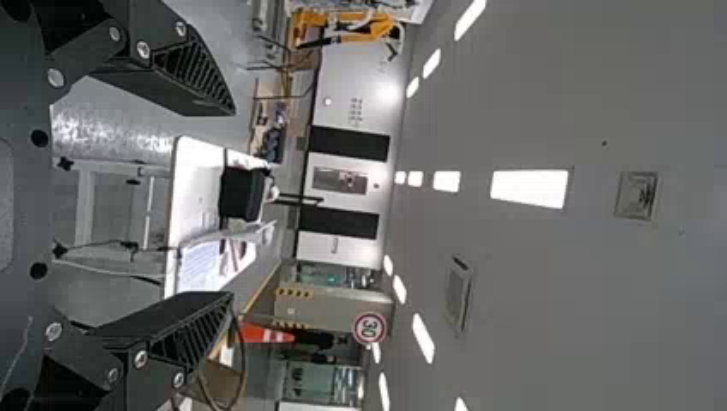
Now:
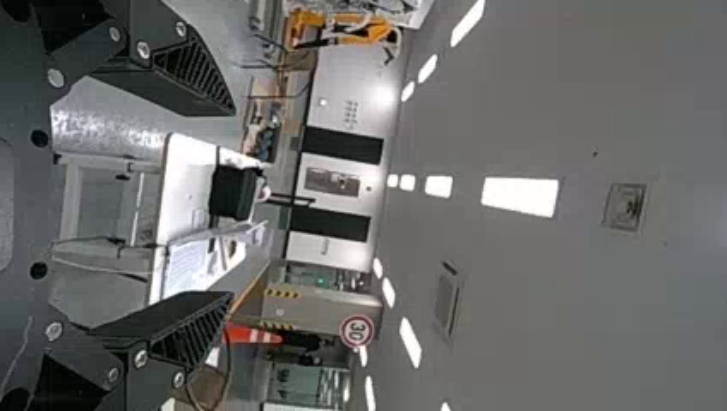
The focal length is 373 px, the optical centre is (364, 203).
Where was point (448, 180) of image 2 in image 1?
[456, 175]
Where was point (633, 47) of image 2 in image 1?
[641, 33]
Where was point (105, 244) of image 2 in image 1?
[118, 247]
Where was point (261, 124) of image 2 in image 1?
[267, 124]
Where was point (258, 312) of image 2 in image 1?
[270, 312]
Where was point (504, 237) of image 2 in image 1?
[515, 230]
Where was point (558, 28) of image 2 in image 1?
[563, 17]
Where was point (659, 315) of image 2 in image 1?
[675, 305]
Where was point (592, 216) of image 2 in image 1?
[603, 206]
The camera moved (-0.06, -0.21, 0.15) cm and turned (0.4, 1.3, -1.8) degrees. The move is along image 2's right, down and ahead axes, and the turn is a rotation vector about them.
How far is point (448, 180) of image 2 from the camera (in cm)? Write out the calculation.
Match in image 1: (456, 175)
Lens distortion: small
With the camera's turn undone = (456, 175) rotated by (-0.4, -1.3, 1.8) degrees = (448, 181)
Parallax in y = 181 - 180 = 1 px, too small to triangulate
Estimated depth ≈ 488.0 cm
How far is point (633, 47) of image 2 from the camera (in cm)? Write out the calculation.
Match in image 1: (641, 33)
Lens distortion: small
With the camera's turn undone = (641, 33) rotated by (-0.4, -1.3, 1.8) degrees = (632, 47)
Parallax in x = 632 - 633 = -1 px, too small to triangulate
Estimated depth ≈ 209.5 cm
